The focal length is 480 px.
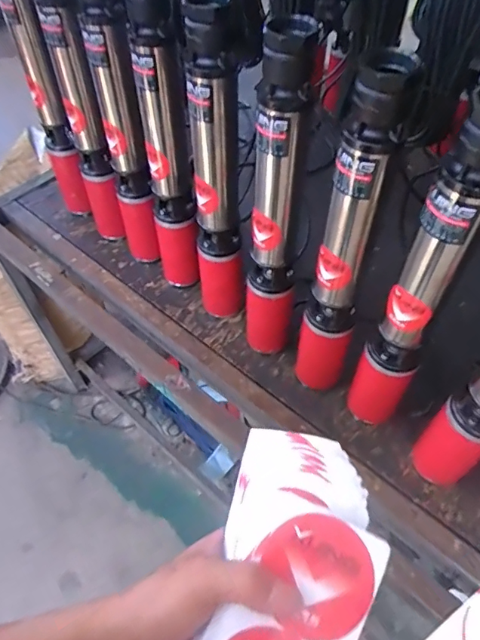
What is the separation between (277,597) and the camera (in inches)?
10.78

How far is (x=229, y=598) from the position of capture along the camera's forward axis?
27.8 centimetres

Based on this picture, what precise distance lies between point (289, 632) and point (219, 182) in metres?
0.548

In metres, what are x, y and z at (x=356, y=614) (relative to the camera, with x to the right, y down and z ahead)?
(0.067, 0.170, 0.280)

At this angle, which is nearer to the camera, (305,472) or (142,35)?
(305,472)

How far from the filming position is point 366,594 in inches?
11.10

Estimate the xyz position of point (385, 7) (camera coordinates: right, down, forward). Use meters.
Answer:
(0.176, -0.379, 0.572)

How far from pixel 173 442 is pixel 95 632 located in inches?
52.10

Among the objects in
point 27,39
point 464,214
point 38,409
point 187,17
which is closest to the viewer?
point 464,214

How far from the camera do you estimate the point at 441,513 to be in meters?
0.692

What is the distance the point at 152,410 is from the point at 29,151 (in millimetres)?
891

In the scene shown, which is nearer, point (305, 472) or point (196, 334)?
point (305, 472)

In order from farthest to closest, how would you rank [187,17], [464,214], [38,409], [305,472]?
[38,409]
[187,17]
[464,214]
[305,472]

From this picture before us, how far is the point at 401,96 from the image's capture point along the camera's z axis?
41.0 centimetres

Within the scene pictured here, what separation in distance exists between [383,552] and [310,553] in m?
0.044

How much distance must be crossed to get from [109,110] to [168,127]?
0.106 m

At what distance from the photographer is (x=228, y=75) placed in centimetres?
55.8

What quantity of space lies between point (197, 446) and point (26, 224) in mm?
890

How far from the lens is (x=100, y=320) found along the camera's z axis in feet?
3.038

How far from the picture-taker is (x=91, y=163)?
889 mm

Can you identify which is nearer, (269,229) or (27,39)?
(269,229)

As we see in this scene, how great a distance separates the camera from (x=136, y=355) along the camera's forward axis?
0.887m

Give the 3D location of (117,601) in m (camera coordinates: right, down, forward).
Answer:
(-0.078, 0.180, 0.307)
